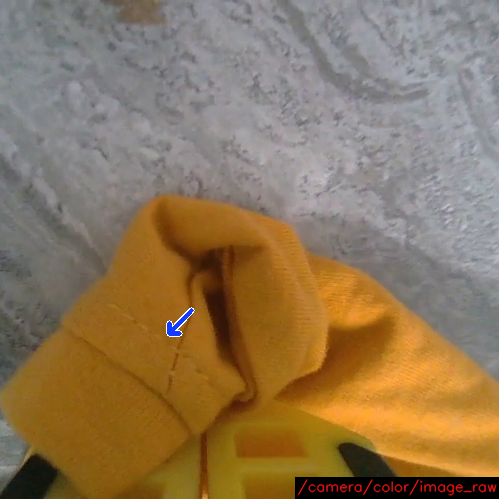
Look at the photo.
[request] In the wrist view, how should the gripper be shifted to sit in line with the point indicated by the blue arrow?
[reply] Shift it 0.5 centimetres to the left and 3.6 centimetres up.
